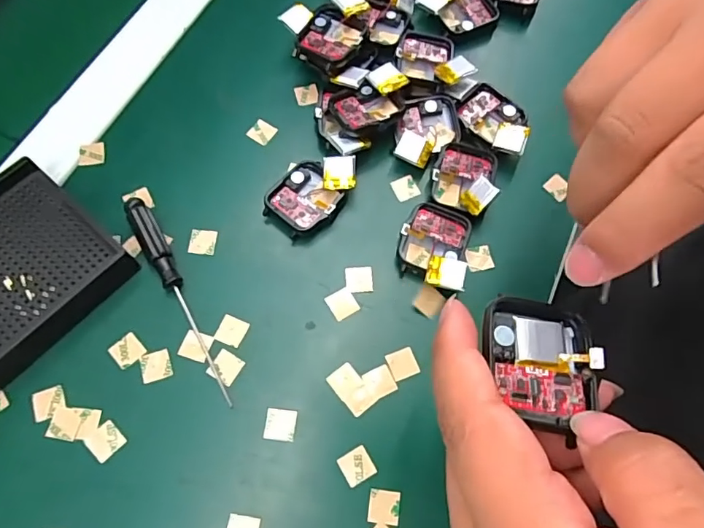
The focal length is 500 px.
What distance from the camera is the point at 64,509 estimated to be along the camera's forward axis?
9.74 inches

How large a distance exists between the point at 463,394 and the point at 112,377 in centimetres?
20.4

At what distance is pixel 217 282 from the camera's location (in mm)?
293

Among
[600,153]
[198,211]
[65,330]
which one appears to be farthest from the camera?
[198,211]

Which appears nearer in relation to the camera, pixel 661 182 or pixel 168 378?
pixel 661 182

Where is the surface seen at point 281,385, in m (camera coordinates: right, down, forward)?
(-0.038, 0.066, 0.273)

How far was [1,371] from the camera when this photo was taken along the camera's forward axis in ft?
0.879

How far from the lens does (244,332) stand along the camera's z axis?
0.282m

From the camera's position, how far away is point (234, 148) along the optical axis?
0.332 m

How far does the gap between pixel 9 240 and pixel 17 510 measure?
0.464ft

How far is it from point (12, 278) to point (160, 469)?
0.429 ft

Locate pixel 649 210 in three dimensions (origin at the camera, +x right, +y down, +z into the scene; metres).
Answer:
(0.082, -0.015, 0.139)

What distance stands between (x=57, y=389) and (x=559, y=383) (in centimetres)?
24.8

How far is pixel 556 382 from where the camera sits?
166 millimetres

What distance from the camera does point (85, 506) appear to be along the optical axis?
0.249 m

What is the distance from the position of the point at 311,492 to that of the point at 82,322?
15.7cm

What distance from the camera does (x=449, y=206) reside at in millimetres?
313

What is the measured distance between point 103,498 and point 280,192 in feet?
0.617

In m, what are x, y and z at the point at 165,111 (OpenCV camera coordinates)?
(-0.125, -0.102, 0.337)

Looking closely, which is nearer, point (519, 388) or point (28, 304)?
point (519, 388)

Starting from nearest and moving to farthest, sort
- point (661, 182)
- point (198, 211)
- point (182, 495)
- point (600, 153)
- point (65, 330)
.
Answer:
point (661, 182) → point (600, 153) → point (182, 495) → point (65, 330) → point (198, 211)

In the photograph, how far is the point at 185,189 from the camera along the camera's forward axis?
0.318m

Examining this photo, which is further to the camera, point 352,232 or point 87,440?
point 352,232
